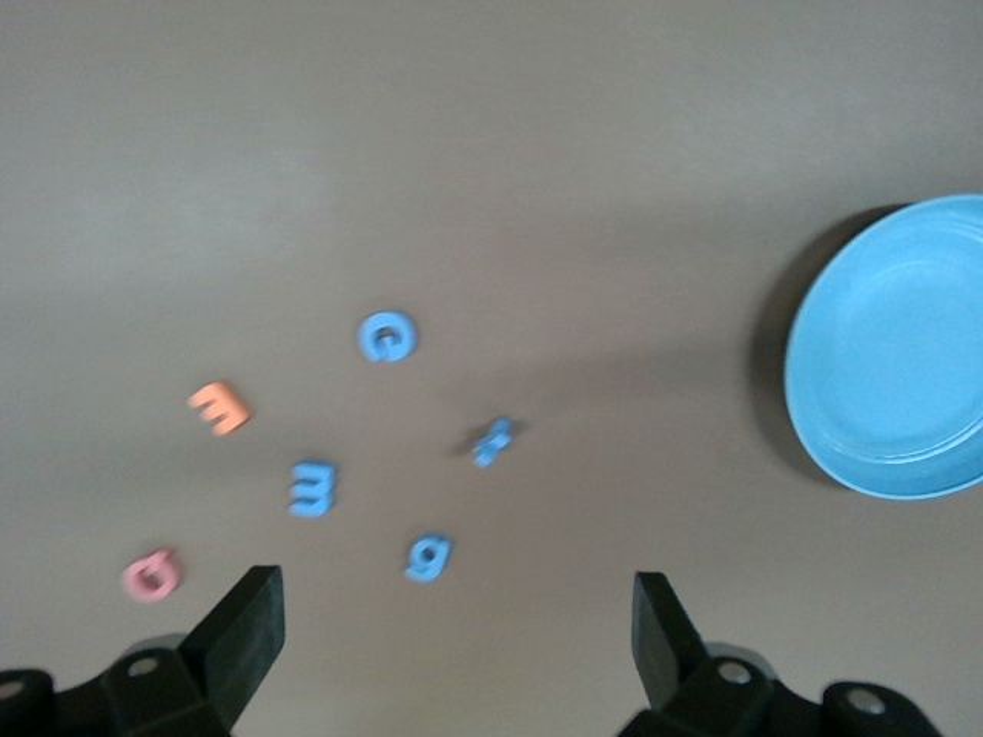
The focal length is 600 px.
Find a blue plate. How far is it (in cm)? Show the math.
Position in the image: (885, 341)
Edges: (883, 218), (883, 496)
Apparent span = 496 - 218 = 278 px
Actual span: about 18.4 cm
Depth = focal length * actual span / apparent span = 600 * 18.4 / 278 = 39.7 cm
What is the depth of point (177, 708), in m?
0.090
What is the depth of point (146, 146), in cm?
34.3
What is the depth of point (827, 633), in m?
0.458
